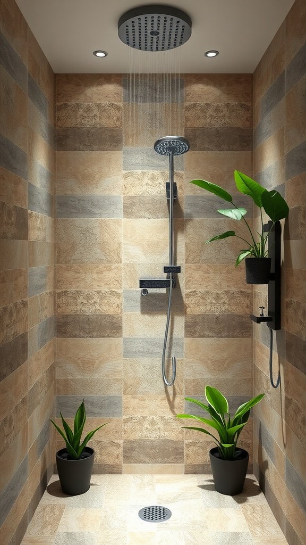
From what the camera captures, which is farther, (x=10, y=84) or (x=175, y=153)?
(x=175, y=153)

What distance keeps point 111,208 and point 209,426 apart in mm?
1459

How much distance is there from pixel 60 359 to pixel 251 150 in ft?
5.65

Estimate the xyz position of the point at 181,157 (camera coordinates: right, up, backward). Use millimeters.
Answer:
(172, 695, -2844)

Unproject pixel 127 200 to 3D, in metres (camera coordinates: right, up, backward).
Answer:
(-0.16, 0.43, -2.84)

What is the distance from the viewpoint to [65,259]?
2.85 m

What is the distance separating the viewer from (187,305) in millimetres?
2857

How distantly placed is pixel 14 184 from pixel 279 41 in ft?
4.75

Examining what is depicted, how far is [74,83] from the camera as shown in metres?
2.83

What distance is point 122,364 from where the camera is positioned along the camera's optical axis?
2.87 metres

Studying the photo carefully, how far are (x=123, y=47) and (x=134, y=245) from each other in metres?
1.09

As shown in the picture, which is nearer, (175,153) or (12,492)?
(12,492)

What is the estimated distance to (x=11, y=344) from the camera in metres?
1.98

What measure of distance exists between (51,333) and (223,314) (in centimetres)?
104

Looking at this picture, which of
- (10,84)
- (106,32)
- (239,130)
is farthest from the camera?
(239,130)

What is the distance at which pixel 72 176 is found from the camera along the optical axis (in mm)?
2844

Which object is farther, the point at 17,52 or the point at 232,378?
the point at 232,378

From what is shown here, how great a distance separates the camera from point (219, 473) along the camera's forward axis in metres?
2.56

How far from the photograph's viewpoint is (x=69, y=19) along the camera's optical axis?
223 centimetres

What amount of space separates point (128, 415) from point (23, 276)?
1188 millimetres

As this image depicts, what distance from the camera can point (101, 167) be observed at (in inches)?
112

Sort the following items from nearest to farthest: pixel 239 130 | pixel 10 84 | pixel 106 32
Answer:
pixel 10 84, pixel 106 32, pixel 239 130

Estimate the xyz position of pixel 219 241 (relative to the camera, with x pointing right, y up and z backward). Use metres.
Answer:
(0.41, 0.19, -2.86)
